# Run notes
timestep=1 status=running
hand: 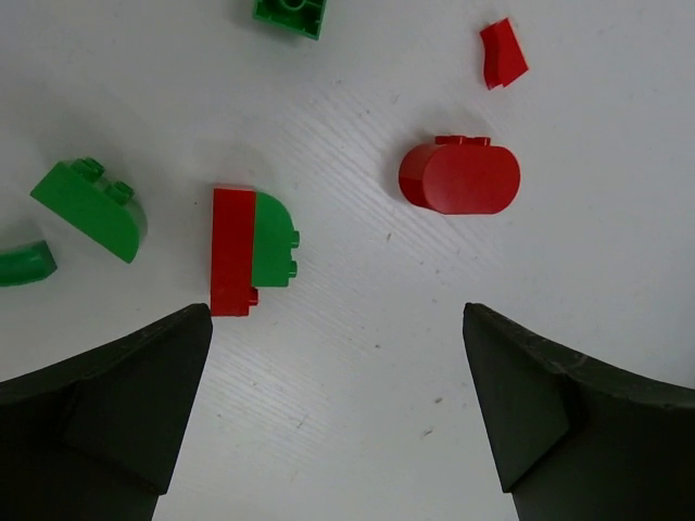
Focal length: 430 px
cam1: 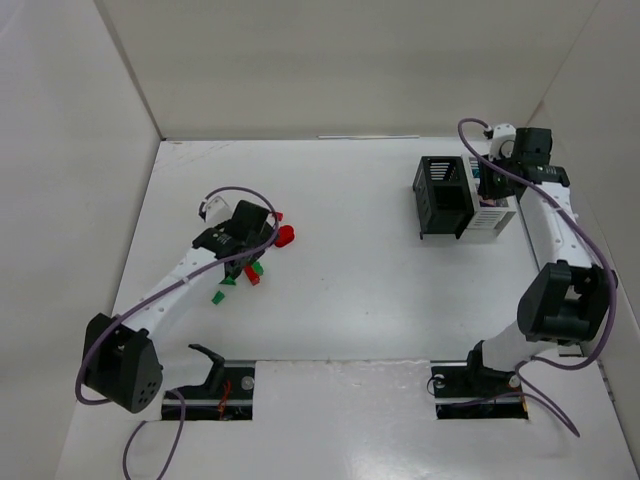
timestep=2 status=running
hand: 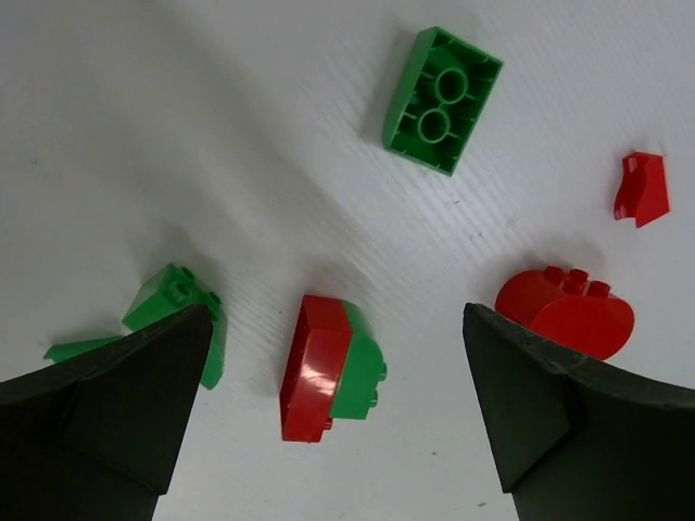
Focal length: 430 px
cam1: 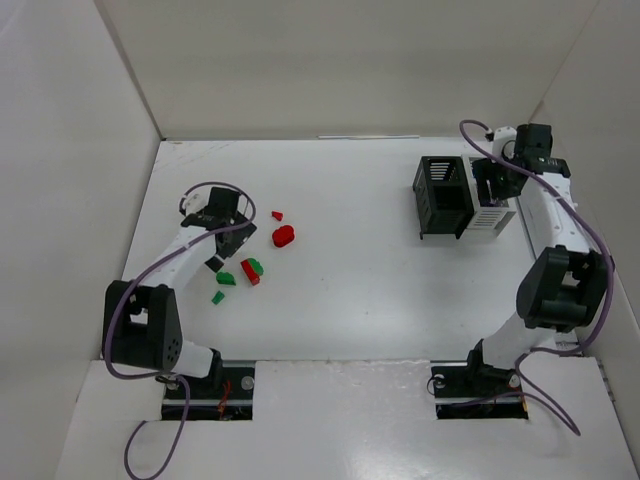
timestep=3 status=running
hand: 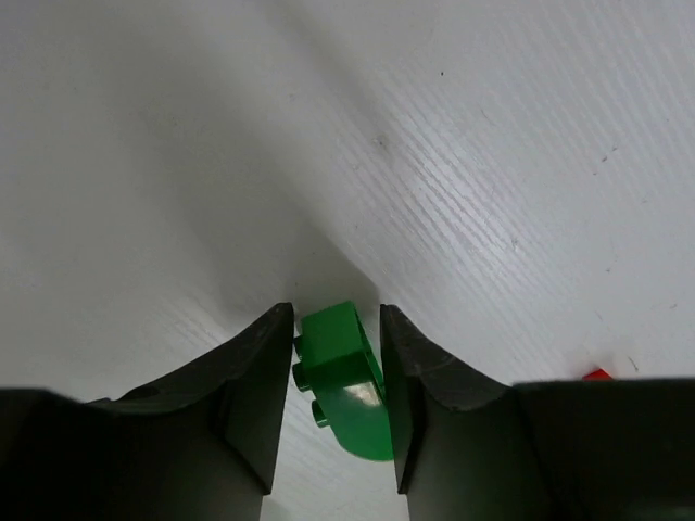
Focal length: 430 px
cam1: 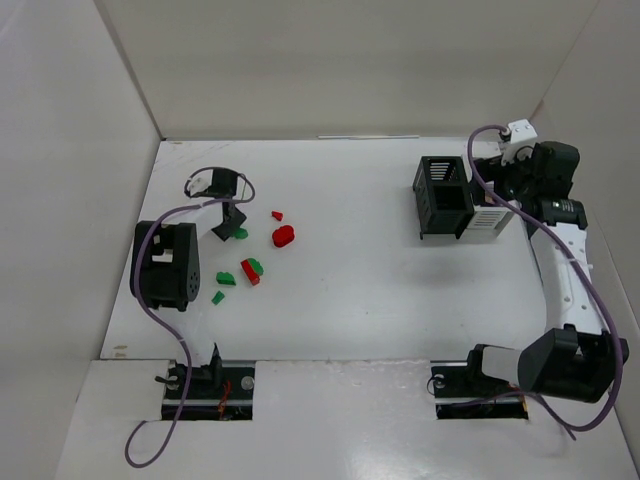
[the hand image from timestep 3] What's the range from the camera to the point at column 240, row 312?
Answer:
The depth is 14.9 centimeters.
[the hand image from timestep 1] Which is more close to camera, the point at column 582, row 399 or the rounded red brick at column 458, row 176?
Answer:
The point at column 582, row 399, it seems.
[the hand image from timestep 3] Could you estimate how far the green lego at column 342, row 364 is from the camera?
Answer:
Looks like 13.2 centimeters.
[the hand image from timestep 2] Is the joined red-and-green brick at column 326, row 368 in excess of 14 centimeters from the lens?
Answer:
yes
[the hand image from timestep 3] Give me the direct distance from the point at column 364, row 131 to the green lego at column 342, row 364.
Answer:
Close to 7.3 centimeters.
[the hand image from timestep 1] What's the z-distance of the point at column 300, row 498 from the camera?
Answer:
The point at column 300, row 498 sits about 29.5 centimeters away.
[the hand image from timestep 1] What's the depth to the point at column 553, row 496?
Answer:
About 8.5 centimeters from the camera.
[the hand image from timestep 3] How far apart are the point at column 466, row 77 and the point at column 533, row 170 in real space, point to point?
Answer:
Roughly 4.0 centimeters in a straight line.
